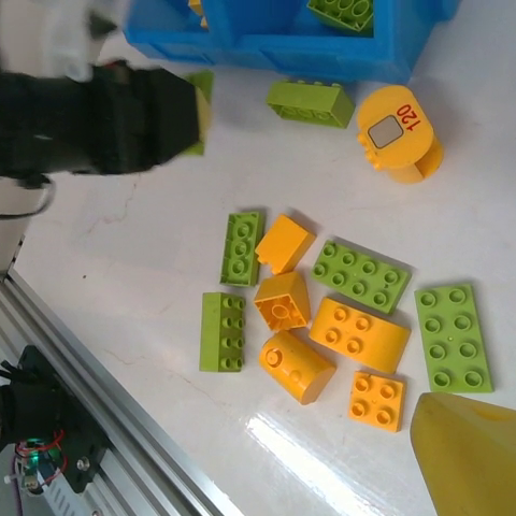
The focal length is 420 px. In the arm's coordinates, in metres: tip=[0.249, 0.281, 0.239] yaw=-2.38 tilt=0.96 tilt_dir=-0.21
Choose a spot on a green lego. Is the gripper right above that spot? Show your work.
Green lego: at (224, 311)
Where the gripper would land: (427, 389)
Error right in the image ≈ -0.138 m
Error up in the image ≈ 0.060 m
Image right, in the arm's axes = (cos(yaw), sin(yaw)) = (cos(-2.38), sin(-2.38)) = (-0.724, -0.690)
Image up, in the arm's axes = (-sin(yaw), cos(yaw)) = (0.690, -0.724)
Move = error right × image right + error up × image up = -0.138 × (-0.724, -0.690) + 0.060 × (0.690, -0.724) = (0.141, 0.052) m
Goal = tip + move = (0.249, 0.281) + (0.141, 0.052) = (0.390, 0.333) m
Length of the move = √(0.141² + 0.052²) = 0.150 m
Lined up (within 0.02 m)? 0.150 ≥ 0.02, so no
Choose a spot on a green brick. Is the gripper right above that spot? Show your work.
Green brick: at (448, 316)
Where the gripper would land: (427, 389)
Error right in the image ≈ 0.019 m
Error up in the image ≈ 0.044 m
Image right, in the arm's axes = (cos(yaw), sin(yaw)) = (cos(-2.38), sin(-2.38)) = (-0.724, -0.690)
Image up, in the arm's axes = (-sin(yaw), cos(yaw)) = (0.690, -0.724)
Move = error right × image right + error up × image up = 0.019 × (-0.724, -0.690) + 0.044 × (0.690, -0.724) = (0.017, -0.045) m
Goal = tip + move = (0.249, 0.281) + (0.017, -0.045) = (0.266, 0.236) m
Length of the move = √(0.017² + (-0.045)²) = 0.048 m
Lined up (within 0.02 m)? 0.048 ≥ 0.02, so no
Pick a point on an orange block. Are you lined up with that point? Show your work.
Orange block: at (298, 368)
Where the gripper would land: (427, 389)
Error right in the image ≈ -0.074 m
Error up in the image ≈ 0.014 m
Image right, in the arm's axes = (cos(yaw), sin(yaw)) = (cos(-2.38), sin(-2.38)) = (-0.724, -0.690)
Image up, in the arm's axes = (-sin(yaw), cos(yaw)) = (0.690, -0.724)
Move = error right × image right + error up × image up = -0.074 × (-0.724, -0.690) + 0.014 × (0.690, -0.724) = (0.063, 0.041) m
Goal = tip + move = (0.249, 0.281) + (0.063, 0.041) = (0.312, 0.322) m
Length of the move = √(0.063² + 0.041²) = 0.075 m
Lined up (within 0.02 m)? 0.075 ≥ 0.02, so no
